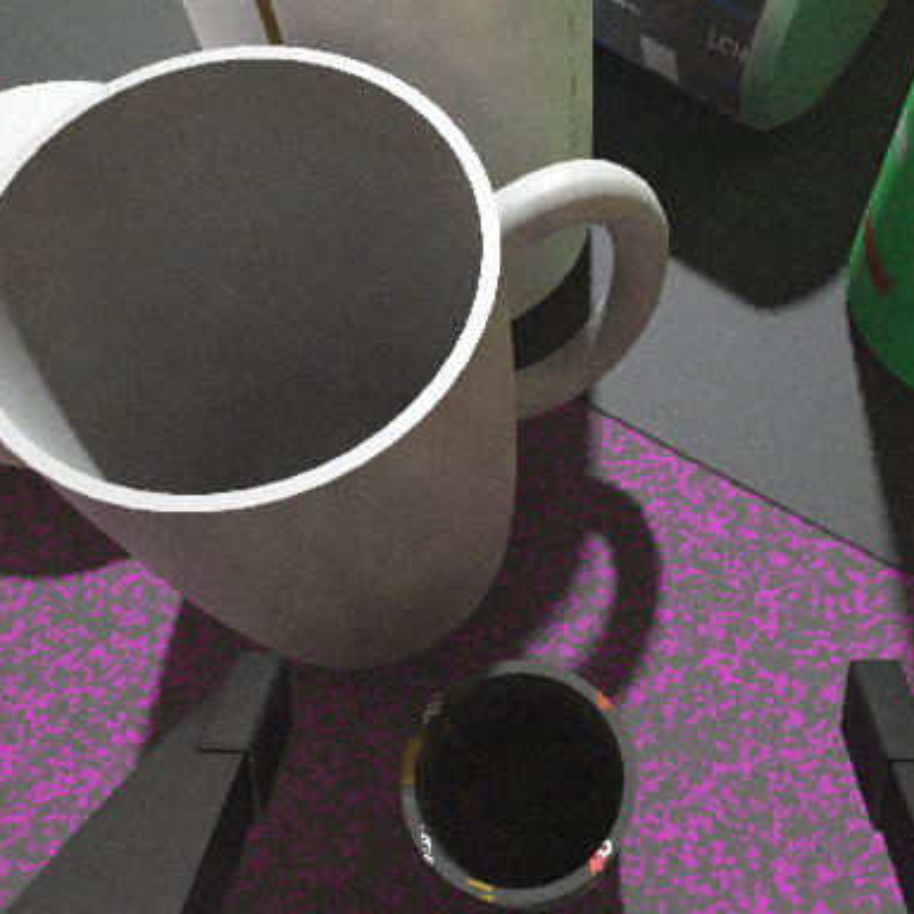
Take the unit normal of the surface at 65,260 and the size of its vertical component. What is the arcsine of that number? 0 degrees
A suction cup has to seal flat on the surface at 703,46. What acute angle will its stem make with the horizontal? 4 degrees
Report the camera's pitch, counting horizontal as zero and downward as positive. 65 degrees
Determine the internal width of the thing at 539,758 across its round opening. 0.031 m
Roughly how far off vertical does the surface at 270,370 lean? 5 degrees
